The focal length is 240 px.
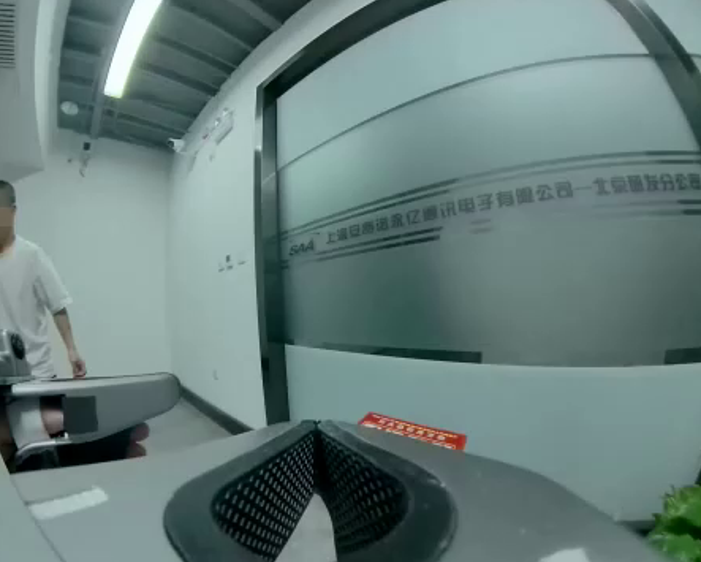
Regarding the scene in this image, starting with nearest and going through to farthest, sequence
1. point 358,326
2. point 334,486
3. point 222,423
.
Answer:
1. point 334,486
2. point 358,326
3. point 222,423

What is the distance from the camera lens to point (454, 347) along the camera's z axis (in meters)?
0.807

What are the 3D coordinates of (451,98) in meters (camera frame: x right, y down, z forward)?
(0.412, -0.716, 0.815)

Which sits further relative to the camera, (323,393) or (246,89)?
(246,89)

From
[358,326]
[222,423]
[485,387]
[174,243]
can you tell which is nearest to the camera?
[485,387]

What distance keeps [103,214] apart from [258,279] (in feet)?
7.277

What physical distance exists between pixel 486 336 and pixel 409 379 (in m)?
0.329

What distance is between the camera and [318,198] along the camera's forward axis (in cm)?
113.9

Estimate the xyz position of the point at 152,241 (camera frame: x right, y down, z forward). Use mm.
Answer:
(-2166, -494, 2131)

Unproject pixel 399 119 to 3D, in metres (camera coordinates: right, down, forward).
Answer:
(0.219, -0.680, 0.928)

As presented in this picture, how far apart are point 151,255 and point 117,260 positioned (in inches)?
14.47

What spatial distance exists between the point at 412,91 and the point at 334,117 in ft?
1.309

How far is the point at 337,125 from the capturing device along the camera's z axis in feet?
3.571

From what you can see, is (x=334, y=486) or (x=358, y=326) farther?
(x=358, y=326)

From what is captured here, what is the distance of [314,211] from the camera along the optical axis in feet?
3.783

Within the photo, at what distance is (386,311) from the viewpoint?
0.948 meters

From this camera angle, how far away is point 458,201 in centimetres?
81.8

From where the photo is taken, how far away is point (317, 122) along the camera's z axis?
116.0 cm

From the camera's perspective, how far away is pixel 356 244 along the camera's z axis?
3.368ft

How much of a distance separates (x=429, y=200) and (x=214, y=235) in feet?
4.739

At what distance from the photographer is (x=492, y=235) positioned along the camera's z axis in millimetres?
759

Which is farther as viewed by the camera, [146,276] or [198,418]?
[146,276]

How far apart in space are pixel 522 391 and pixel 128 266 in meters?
3.201
